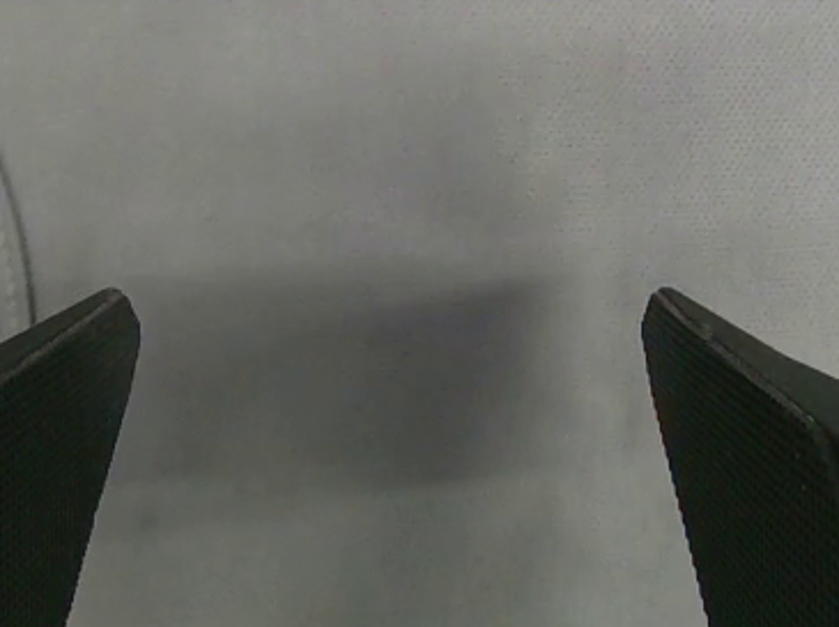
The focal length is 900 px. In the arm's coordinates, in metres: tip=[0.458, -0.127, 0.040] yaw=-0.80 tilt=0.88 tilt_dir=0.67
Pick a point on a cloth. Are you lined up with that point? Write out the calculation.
Cloth: pixel (403, 3)
Going straight down, the gripper lands at: (375, 295)
Gap right in the picture ≈ 0.005 m
Gap up in the picture ≈ 0.055 m
Picture right, in the arm's axes = (cos(yaw), sin(yaw)) = (cos(-0.80), sin(-0.80)) = (0.697, -0.717)
Picture up, in the arm's axes = (-sin(yaw), cos(yaw)) = (0.717, 0.697)
Move = gap right × picture right + gap up × picture up = 0.005 × (0.697, -0.717) + 0.055 × (0.717, 0.697) = (0.043, 0.035) m
Goal = tip + move = (0.458, -0.127) + (0.043, 0.035) = (0.501, -0.092) m
Distance to move = √(0.043² + 0.035²) = 0.055 m
Lined up (within 0.02 m)? 0.055 ≥ 0.02, so no
